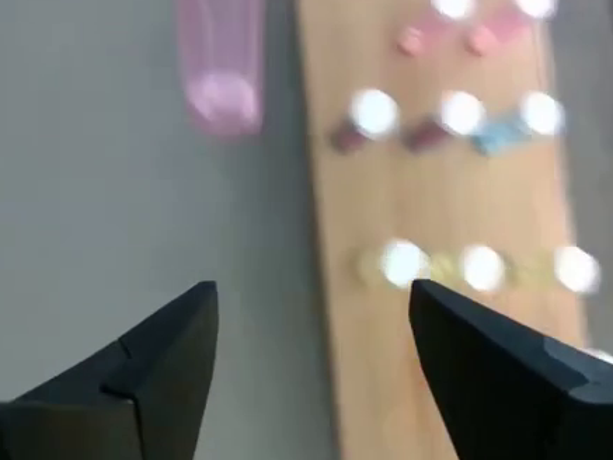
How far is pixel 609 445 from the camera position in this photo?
0.053m

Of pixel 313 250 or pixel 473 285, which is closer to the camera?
pixel 473 285

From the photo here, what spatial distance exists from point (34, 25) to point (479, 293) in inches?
15.25

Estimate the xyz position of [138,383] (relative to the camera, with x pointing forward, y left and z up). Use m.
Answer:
(0.061, 0.023, -0.021)

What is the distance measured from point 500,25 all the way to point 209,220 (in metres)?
0.254

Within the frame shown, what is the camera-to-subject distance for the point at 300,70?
0.339 metres

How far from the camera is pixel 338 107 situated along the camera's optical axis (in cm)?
33.2

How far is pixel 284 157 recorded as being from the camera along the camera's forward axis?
1.197 feet

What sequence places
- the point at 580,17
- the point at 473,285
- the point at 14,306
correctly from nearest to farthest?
the point at 473,285, the point at 14,306, the point at 580,17

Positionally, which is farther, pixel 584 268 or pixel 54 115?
pixel 54 115

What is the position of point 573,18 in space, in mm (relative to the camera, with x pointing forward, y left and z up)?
(1440, -819, 650)

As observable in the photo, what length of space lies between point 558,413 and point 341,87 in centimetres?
30.1

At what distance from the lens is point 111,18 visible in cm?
34.3

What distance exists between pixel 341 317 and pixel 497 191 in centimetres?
15.4

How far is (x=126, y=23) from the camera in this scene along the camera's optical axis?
1.133ft

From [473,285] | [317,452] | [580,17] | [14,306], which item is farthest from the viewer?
[580,17]

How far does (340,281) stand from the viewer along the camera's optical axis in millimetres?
321

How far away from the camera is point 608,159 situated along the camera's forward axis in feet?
4.668

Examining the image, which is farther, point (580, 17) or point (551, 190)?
point (580, 17)

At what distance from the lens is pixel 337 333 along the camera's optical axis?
31.7 centimetres

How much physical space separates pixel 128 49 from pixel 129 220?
0.133 metres

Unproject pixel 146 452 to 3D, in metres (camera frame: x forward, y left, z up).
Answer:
(0.062, 0.022, -0.031)

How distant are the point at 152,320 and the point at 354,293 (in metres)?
0.248
